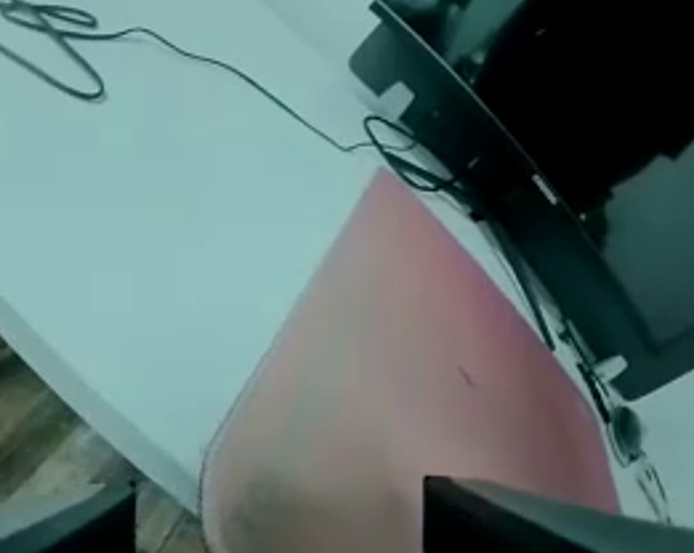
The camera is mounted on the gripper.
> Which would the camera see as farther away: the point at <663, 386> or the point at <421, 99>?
the point at <663, 386>
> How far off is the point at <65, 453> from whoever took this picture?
about 654 millimeters
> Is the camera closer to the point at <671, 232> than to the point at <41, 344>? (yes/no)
no
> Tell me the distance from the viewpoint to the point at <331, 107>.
about 436 millimeters
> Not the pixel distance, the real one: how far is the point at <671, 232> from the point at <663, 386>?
about 474 millimeters
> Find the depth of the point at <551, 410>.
about 369 millimeters
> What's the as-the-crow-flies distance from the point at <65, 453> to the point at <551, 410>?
about 850 millimeters
